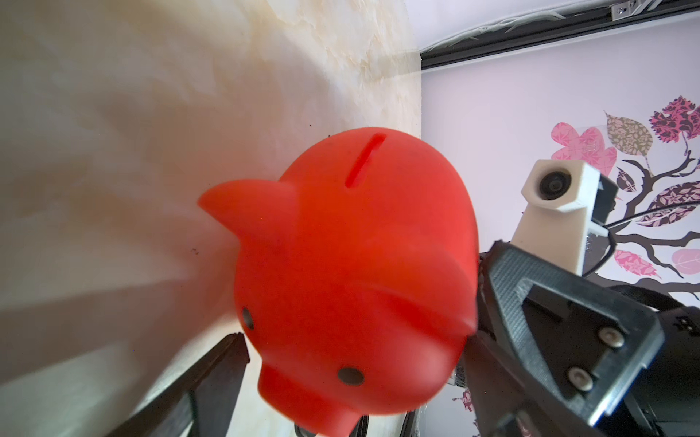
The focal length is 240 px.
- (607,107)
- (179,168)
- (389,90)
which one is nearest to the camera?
(179,168)

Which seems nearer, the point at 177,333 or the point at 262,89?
the point at 177,333

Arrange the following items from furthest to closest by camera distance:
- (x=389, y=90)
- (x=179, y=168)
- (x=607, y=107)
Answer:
(x=607, y=107) → (x=389, y=90) → (x=179, y=168)

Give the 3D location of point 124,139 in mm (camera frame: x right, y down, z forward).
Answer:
(-72, -21, 76)

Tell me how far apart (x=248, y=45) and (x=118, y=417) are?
5.71 inches

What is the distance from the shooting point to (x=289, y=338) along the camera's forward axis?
0.244ft

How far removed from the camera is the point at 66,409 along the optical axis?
0.217 feet

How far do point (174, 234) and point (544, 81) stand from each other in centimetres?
75.3

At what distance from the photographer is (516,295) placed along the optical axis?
9.8 centimetres

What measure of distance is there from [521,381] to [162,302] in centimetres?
11.7

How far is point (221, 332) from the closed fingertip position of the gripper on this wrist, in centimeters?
6.1

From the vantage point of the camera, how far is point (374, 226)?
71 mm

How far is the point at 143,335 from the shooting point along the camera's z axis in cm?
8.2

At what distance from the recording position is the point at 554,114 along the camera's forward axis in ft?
1.824

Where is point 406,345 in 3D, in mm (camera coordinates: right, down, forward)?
(16, 37, 72)

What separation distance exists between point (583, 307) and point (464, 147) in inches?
23.42

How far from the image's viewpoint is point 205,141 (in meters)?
0.101

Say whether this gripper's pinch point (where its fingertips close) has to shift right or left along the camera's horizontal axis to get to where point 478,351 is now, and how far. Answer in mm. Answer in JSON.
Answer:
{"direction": "right", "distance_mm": 44}

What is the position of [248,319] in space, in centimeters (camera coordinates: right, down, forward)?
(-3.3, 3.3, 7.8)

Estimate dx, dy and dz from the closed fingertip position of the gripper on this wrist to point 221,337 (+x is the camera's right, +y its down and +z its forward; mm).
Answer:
(-59, 3, 14)

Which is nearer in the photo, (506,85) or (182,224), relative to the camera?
(182,224)

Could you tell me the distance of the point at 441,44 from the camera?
62.3 cm

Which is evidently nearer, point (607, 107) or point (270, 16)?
point (270, 16)

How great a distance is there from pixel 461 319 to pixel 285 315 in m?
0.052

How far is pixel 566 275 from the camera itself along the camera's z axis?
104mm

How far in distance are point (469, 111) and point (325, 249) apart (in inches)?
27.09

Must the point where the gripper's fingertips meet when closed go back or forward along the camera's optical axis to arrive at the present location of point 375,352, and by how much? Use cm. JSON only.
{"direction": "back", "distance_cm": 2.4}
